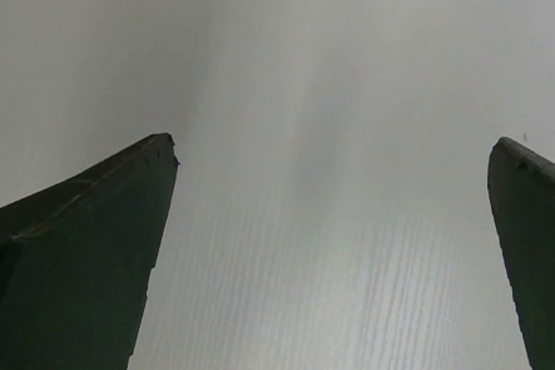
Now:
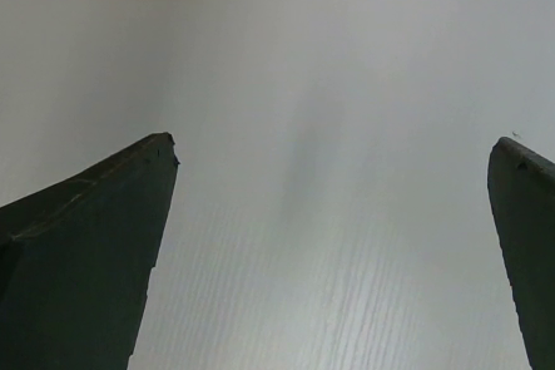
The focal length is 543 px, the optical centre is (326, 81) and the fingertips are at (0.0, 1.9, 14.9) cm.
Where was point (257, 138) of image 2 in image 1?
[268, 126]
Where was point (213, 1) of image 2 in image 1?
out of view
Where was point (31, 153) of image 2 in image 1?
[48, 149]
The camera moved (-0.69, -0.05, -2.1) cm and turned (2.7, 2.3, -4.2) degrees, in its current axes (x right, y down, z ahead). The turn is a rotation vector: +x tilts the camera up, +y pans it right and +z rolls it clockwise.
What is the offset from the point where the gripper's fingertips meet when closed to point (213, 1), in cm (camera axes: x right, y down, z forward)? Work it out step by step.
Same point in image 1: out of view, so can't triangulate
Depth ~ 34.5 cm
Right of the camera = (x - centre x) * depth / focal length = (213 - 326) * 34.5 / 543 = -7.2 cm
Down from the camera = (y - centre y) * depth / focal length = (1 - 81) * 34.5 / 543 = -5.1 cm
Offset = (right, down, depth) - fingertips = (-7.2, -5.1, 34.5) - (0.0, 1.9, 14.9) = (-7.2, -7.0, 19.6) cm
Would closing now pinch that exact spot? no
